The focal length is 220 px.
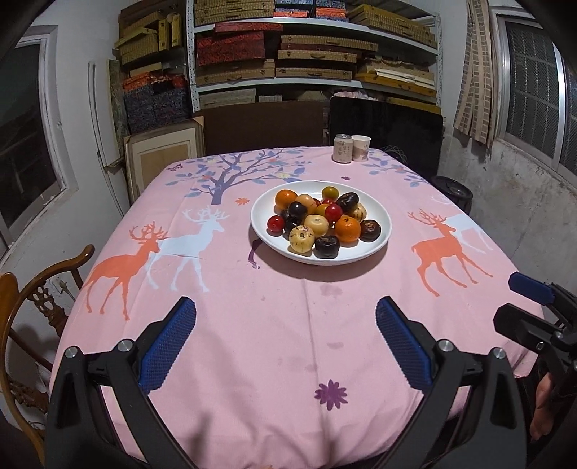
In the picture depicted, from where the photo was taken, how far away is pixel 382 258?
349 mm

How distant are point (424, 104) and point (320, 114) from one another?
2.909 feet

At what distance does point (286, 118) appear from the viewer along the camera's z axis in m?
1.37

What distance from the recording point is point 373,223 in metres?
0.38

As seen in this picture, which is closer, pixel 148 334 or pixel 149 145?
pixel 148 334

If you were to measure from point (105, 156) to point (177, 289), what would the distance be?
5.033 ft

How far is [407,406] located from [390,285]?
0.602 ft

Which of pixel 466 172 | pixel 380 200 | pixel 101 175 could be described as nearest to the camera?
pixel 380 200

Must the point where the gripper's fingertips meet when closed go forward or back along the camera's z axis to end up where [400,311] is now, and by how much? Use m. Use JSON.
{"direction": "back", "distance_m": 0.039}

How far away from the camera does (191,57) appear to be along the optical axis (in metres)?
1.02

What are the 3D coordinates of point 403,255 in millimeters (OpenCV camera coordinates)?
(210, 31, 352)

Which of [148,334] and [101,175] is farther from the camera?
[101,175]

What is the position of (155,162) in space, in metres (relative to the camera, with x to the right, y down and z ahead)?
(-0.937, -0.547, 1.342)

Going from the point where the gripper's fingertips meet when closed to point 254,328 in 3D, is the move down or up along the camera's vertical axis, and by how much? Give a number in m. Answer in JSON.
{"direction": "down", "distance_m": 0.078}

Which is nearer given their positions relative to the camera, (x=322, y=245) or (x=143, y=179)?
(x=322, y=245)

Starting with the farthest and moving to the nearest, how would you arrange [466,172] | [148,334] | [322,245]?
[466,172], [322,245], [148,334]

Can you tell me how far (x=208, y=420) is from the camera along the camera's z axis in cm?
15.6

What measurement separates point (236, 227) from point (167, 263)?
0.15 metres

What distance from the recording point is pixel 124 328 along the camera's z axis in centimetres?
23.1

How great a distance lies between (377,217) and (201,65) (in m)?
1.42

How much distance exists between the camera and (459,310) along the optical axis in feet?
0.81

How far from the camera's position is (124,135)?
1276mm

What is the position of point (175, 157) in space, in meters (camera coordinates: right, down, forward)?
(-0.770, -0.565, 1.356)

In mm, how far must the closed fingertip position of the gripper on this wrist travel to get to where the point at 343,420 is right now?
158

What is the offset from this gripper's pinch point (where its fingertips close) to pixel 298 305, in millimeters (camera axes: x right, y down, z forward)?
(18, 54, 155)

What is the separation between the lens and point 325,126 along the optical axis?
1415 millimetres

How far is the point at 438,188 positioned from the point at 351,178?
44.91 inches
